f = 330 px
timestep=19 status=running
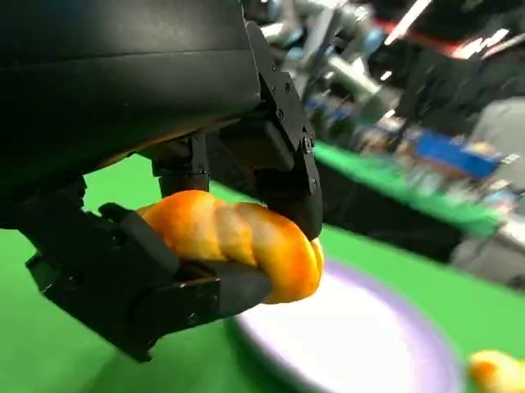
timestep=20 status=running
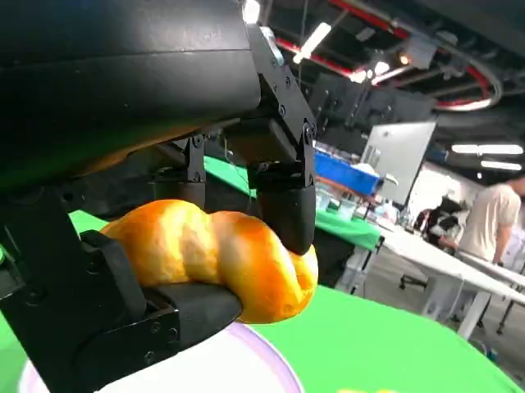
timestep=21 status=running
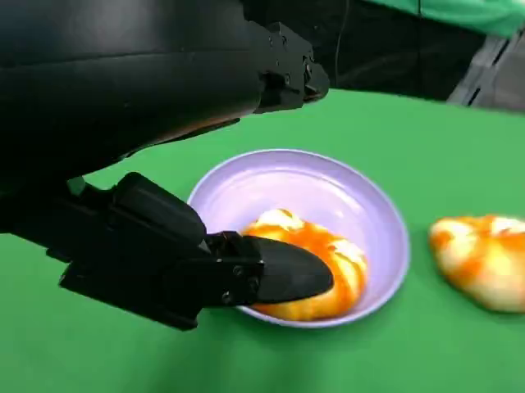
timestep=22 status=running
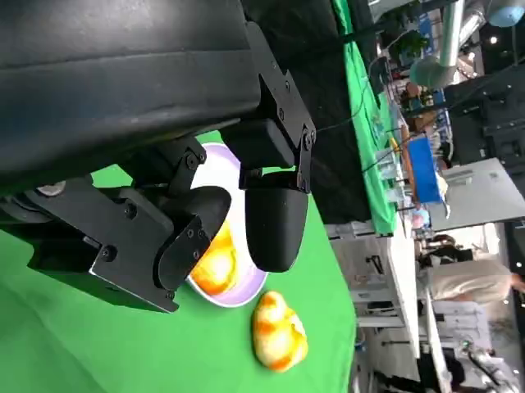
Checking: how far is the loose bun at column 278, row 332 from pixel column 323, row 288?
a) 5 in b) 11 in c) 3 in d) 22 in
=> b
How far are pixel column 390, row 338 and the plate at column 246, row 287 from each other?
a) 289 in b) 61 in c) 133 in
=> c
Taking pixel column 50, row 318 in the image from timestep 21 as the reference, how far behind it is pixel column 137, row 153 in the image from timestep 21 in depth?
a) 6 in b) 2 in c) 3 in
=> a
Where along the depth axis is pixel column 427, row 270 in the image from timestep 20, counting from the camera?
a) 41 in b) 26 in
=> a
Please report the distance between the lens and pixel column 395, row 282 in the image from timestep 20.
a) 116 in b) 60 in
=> a
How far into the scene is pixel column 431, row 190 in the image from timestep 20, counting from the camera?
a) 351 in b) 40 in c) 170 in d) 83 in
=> c
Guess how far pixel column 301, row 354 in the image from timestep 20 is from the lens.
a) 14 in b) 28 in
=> a
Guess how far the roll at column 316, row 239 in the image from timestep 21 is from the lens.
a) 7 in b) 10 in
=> b
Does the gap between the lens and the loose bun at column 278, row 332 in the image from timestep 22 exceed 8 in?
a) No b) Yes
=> b
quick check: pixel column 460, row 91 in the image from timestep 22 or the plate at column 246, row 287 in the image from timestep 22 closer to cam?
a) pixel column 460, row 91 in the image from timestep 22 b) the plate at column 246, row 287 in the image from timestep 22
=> b
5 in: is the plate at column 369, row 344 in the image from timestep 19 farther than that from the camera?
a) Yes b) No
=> a
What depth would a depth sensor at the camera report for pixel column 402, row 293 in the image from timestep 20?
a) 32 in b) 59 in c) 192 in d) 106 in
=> d
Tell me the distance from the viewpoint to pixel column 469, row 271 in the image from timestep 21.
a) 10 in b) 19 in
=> a
